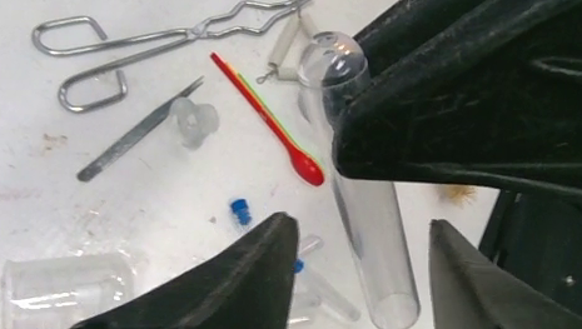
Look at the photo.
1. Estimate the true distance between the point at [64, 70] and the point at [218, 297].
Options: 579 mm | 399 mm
399 mm
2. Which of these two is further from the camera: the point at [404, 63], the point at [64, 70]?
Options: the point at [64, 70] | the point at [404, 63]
the point at [64, 70]
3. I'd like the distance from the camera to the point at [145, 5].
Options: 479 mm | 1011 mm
479 mm
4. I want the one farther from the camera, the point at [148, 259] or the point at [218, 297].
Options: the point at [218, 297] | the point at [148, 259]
the point at [148, 259]
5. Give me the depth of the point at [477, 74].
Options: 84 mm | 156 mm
84 mm
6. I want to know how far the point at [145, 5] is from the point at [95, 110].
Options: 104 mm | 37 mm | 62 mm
104 mm
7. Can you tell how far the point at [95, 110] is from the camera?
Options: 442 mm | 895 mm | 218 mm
442 mm
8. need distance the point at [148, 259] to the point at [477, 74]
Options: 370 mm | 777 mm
370 mm
